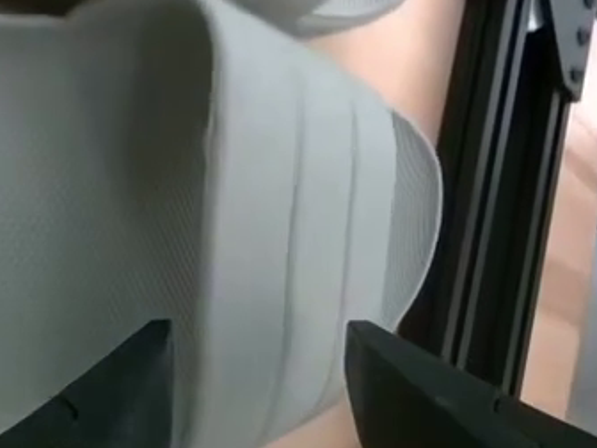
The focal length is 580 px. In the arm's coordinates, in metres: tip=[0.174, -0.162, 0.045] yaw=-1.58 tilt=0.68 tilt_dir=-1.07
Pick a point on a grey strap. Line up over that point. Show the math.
Grey strap: at (294, 269)
Spot straight below the gripper: (243, 335)
Offset right in the picture ~ 0.013 m
Offset up in the picture ~ 0.013 m
Picture right, in the arm's axes = (cos(yaw), sin(yaw)) = (cos(-1.58), sin(-1.58)) = (-0.009, -1.000)
Picture up, in the arm's axes = (-sin(yaw), cos(yaw)) = (1.000, -0.009)
Move = offset right * picture right + offset up * picture up = 0.013 * (-0.009, -1.000) + 0.013 * (1.000, -0.009) = (0.013, -0.013) m
Target = tip + move = (0.174, -0.162) + (0.013, -0.013) = (0.187, -0.175) m
Distance to move = sqrt(0.013**2 + (-0.013)**2) = 0.018 m
Lined up already (within 0.02 m)? 0.018 < 0.02, so yes
